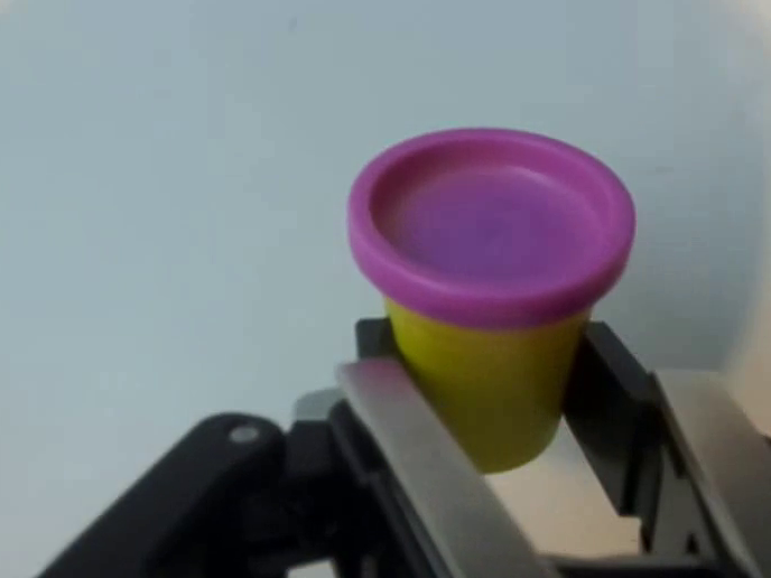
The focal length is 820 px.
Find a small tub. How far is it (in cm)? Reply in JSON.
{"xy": [495, 238], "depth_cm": 13.6}
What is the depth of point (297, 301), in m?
0.231
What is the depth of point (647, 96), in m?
0.239
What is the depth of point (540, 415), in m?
0.143
